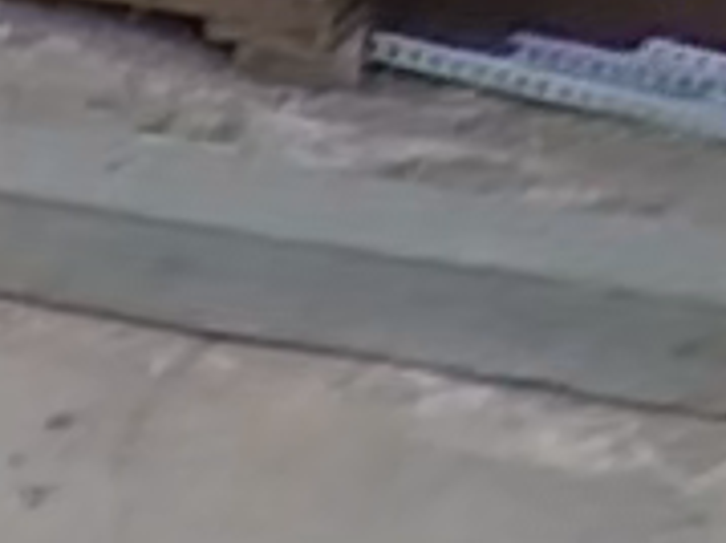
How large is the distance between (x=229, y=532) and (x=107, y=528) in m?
0.074

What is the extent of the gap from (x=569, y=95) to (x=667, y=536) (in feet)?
1.499

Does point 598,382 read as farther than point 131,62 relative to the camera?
No

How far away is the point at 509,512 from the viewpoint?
143.4 centimetres

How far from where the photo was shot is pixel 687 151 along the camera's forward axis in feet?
5.649

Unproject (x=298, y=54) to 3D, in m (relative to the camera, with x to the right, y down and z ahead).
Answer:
(-0.048, -0.163, 1.778)

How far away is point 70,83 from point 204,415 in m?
0.412

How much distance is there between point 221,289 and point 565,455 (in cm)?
23.9

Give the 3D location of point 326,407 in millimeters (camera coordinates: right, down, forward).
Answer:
(-23, 86, 1508)

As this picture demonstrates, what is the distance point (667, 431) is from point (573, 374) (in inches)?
2.62

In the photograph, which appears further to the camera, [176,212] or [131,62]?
[131,62]

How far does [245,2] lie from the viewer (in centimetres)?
176.1

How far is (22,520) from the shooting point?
4.665ft

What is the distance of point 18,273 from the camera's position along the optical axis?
1.545 metres

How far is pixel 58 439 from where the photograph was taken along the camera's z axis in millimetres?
1461

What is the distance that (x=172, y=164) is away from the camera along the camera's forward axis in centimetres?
165.4

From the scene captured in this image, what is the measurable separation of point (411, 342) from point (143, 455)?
0.190m

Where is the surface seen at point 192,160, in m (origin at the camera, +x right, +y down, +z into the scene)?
(-0.119, -0.079, 1.662)

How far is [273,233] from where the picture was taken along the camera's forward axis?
1.490 metres

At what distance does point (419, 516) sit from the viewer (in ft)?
4.670
